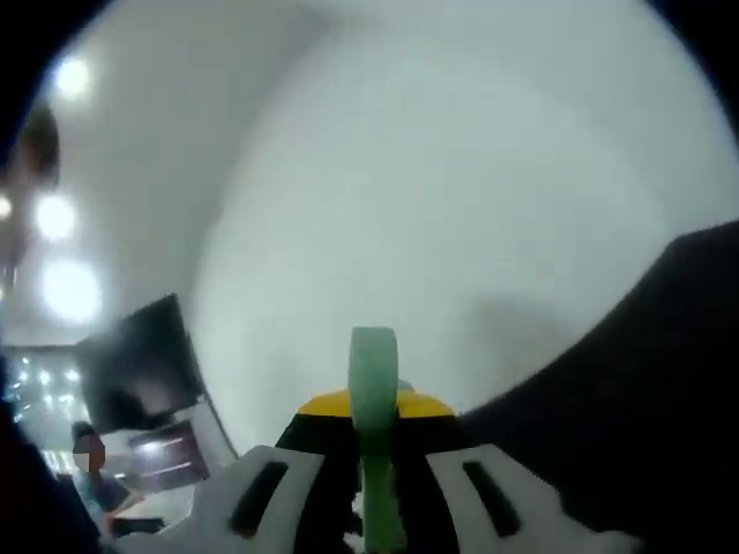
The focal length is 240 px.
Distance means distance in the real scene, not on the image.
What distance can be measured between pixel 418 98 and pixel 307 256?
0.646m

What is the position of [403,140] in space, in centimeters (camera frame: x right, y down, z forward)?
(9.1, -39.2, 60.8)

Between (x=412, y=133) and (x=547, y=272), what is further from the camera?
(x=412, y=133)

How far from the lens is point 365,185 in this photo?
69.4 cm

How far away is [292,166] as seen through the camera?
2.887 feet

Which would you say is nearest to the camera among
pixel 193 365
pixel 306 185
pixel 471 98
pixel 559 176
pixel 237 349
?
pixel 559 176

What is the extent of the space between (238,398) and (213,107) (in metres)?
1.905

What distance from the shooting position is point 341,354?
79.5cm

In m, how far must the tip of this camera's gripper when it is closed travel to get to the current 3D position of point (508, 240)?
0.489

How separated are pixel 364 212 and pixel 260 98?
1134mm

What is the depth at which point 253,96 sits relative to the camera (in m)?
1.008

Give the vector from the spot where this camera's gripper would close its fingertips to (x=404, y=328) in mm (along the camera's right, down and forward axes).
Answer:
(80, 80, 529)

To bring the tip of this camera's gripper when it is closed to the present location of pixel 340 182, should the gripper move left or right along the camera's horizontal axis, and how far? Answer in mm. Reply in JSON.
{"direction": "left", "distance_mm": 113}

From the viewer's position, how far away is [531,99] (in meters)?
0.385

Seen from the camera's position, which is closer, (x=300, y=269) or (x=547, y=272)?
(x=547, y=272)

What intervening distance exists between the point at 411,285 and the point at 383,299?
9.5 centimetres

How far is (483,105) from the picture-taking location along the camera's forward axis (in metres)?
0.466

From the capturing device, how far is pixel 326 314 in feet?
2.686

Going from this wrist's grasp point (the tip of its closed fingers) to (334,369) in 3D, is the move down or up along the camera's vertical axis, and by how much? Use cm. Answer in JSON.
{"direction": "down", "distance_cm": 26.8}

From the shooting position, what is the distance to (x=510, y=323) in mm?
496

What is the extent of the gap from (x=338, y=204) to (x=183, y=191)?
1187mm

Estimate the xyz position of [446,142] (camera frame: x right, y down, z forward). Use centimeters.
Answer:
(19.4, -35.3, 54.1)

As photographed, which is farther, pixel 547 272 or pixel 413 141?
pixel 413 141

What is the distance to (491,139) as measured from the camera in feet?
1.556

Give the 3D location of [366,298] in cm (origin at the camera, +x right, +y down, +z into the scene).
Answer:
(-1.4, 5.8, 71.9)

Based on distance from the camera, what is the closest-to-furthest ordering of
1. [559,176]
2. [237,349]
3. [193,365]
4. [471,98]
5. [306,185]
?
1. [559,176]
2. [471,98]
3. [193,365]
4. [306,185]
5. [237,349]

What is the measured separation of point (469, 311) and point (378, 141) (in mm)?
547
